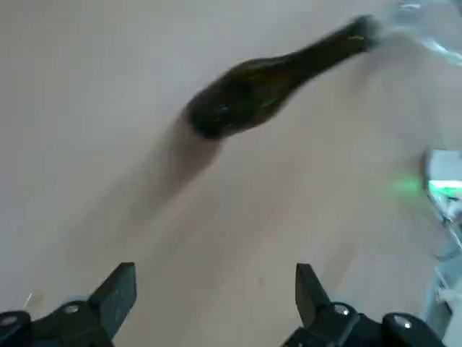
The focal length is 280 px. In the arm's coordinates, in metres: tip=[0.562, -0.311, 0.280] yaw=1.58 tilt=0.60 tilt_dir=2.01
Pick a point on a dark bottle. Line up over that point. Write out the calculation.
Dark bottle: at (247, 95)
Spot straight below the gripper: (124, 232)
Gap right in the image ≈ 0.111 m
Gap up in the image ≈ 0.171 m
Image right, in the arm's axes = (cos(yaw), sin(yaw)) = (cos(1.58), sin(1.58)) = (-0.009, 1.000)
Image up, in the arm's axes = (-sin(yaw), cos(yaw)) = (-1.000, -0.009)
Move = gap right × image right + gap up × image up = 0.111 × (-0.009, 1.000) + 0.171 × (-1.000, -0.009) = (-0.172, 0.109) m
New position = tip + move = (0.562, -0.311) + (-0.172, 0.109) = (0.390, -0.202) m
Length of the move = √((-0.172)² + 0.109²) = 0.204 m
Lined up to begin with (within 0.02 m)? 0.204 ≥ 0.02, so no
